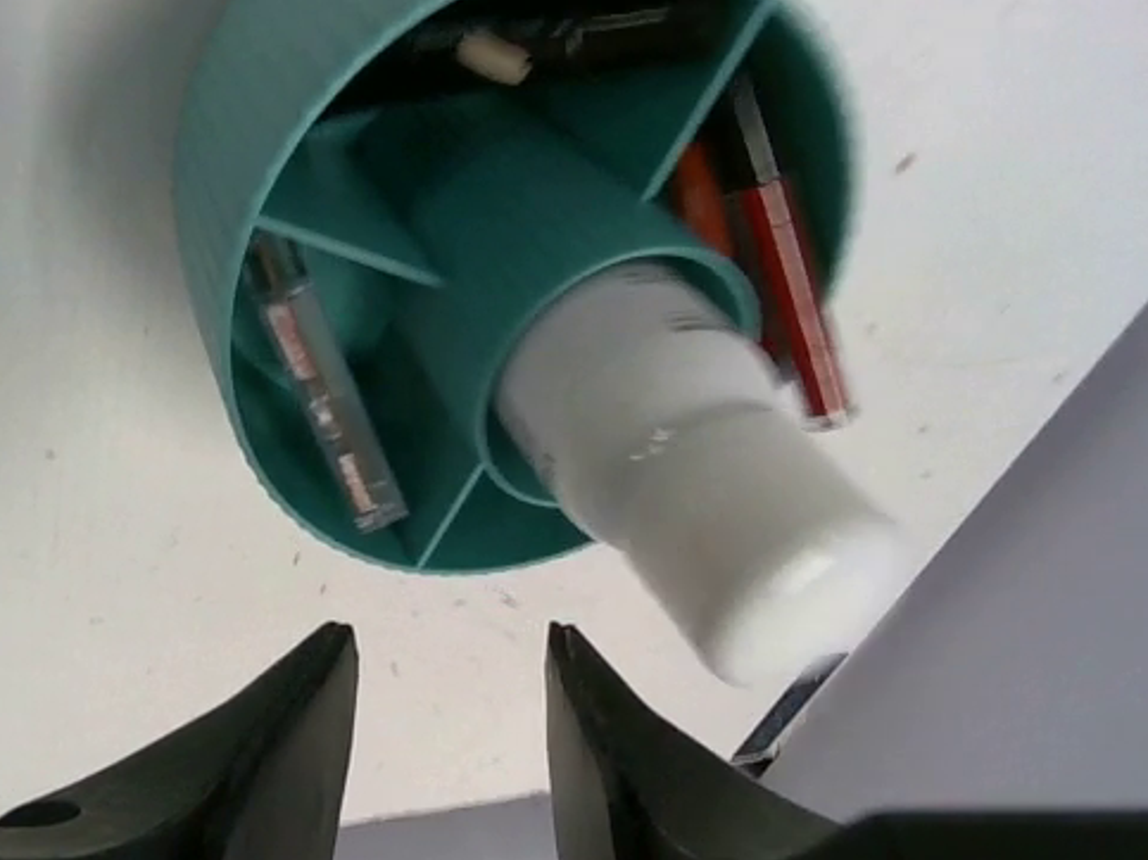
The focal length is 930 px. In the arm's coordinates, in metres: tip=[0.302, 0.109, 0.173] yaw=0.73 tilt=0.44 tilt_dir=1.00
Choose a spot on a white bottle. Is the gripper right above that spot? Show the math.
White bottle: at (702, 476)
Where the gripper would land: (321, 404)
Offset right in the image: about 0.040 m
Offset up in the image: about 0.025 m (measured parallel to the ground, though from here the point appears below the landing spot)
Image right, in the arm's axes = (cos(yaw), sin(yaw)) = (cos(0.73), sin(0.73)) = (0.745, 0.667)
Image up, in the arm's axes = (-sin(yaw), cos(yaw)) = (-0.667, 0.745)
Move = offset right * image right + offset up * image up = 0.040 * (0.745, 0.667) + 0.025 * (-0.667, 0.745) = (0.013, 0.045) m
Target = tip + move = (0.302, 0.109) + (0.013, 0.045) = (0.315, 0.154) m
Distance to move = sqrt(0.013^2 + 0.045^2) = 0.047 m
Lined up (within 0.02 m)? 0.047 >= 0.02, so no
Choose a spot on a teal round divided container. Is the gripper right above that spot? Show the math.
Teal round divided container: at (262, 167)
Where the gripper would land: (321, 404)
Offset right in the image: about -0.004 m
Offset up in the image: about 0.052 m
Image right, in the arm's axes = (cos(yaw), sin(yaw)) = (cos(0.73), sin(0.73)) = (0.745, 0.667)
Image up, in the arm's axes = (-sin(yaw), cos(yaw)) = (-0.667, 0.745)
Move = offset right * image right + offset up * image up = -0.004 * (0.745, 0.667) + 0.052 * (-0.667, 0.745) = (-0.038, 0.036) m
Target = tip + move = (0.302, 0.109) + (-0.038, 0.036) = (0.264, 0.145) m
Distance to move = sqrt((-0.038)^2 + 0.036^2) = 0.052 m
Lined up (within 0.02 m)? 0.052 >= 0.02, so no
